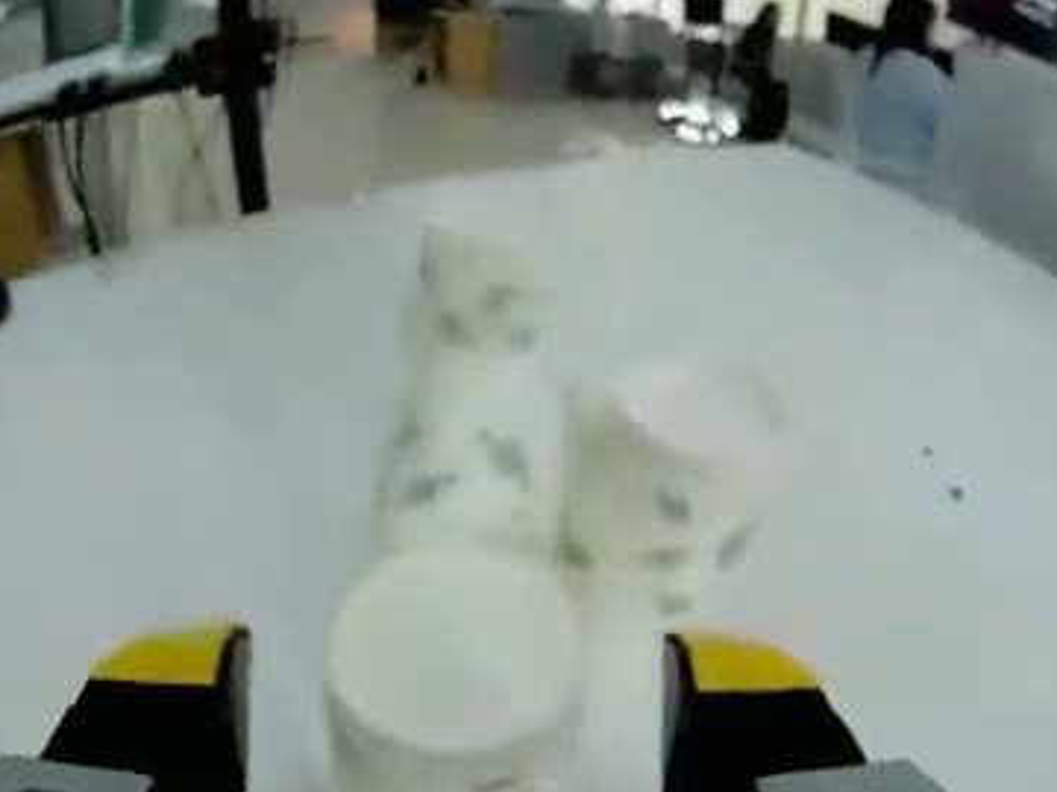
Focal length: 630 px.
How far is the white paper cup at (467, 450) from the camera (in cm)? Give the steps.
Real size ≈ 5.5 cm
Edges: (387, 446), (563, 456)
Size in pixels = √((563 - 387)² + (456 - 446)²) = 176 px
Distance = focal length · real size / size in pixels = 630 · 5.5 / 176 = 19.7 cm
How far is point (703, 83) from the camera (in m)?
4.06
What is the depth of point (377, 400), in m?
0.30
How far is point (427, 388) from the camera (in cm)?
21.2
